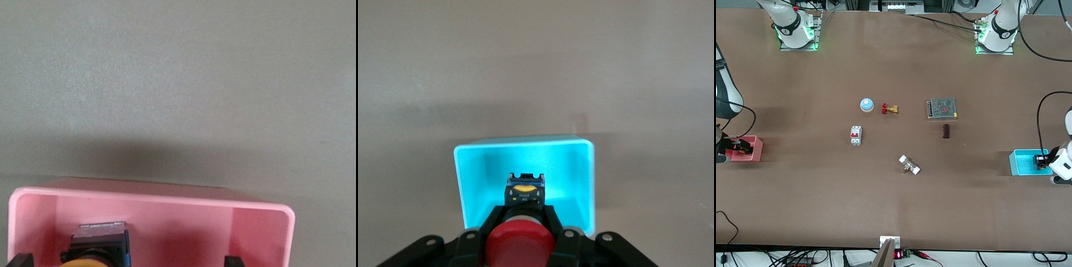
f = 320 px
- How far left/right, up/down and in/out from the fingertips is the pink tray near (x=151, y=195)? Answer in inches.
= 0.4 right; 1.4 up; 0.2 forward
